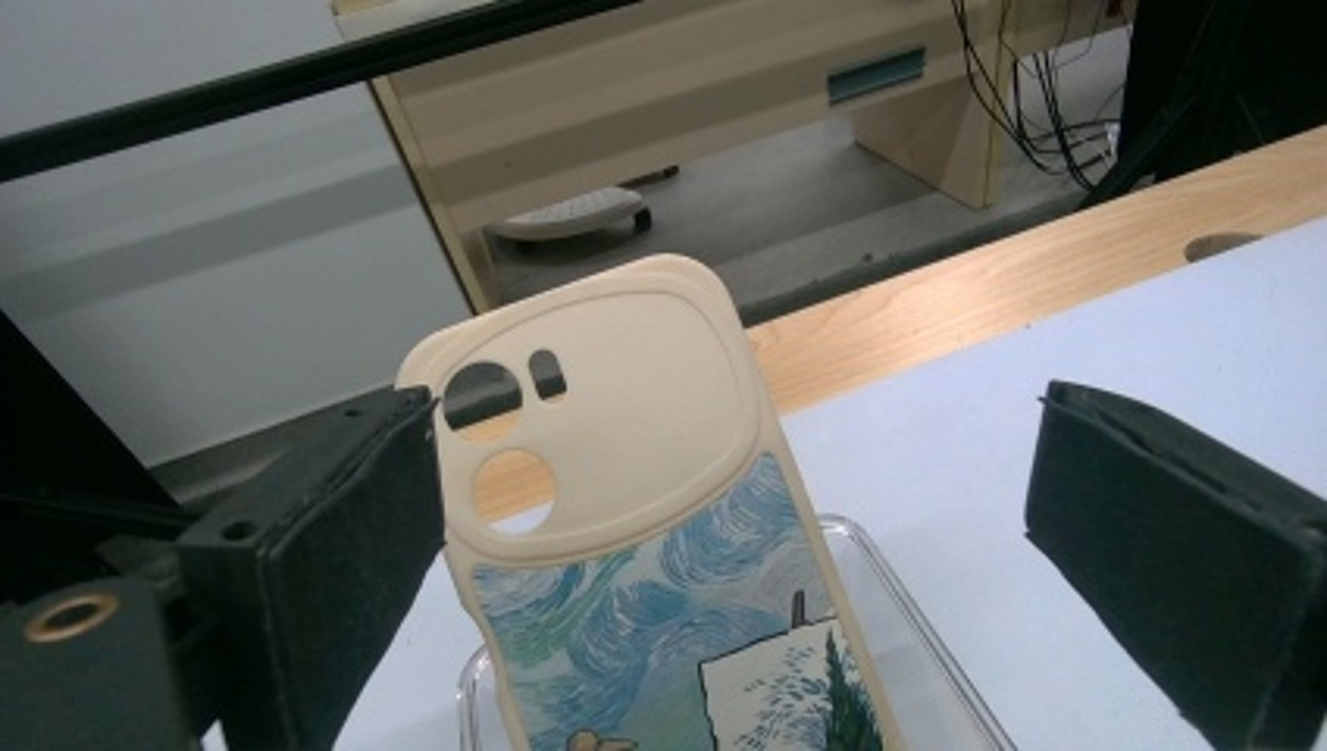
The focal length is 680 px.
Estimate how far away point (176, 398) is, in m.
1.267
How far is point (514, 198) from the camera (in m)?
1.300
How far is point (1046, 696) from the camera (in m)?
0.196
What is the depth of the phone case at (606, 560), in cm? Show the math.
True span ≈ 7.9 cm
Edges: (468, 610), (801, 492)
Apparent span = √((801 − 468)² + (610 − 492)²) = 353 px
Distance = focal length × true span ÷ apparent span = 680 × 7.9 ÷ 353 = 15.2 cm
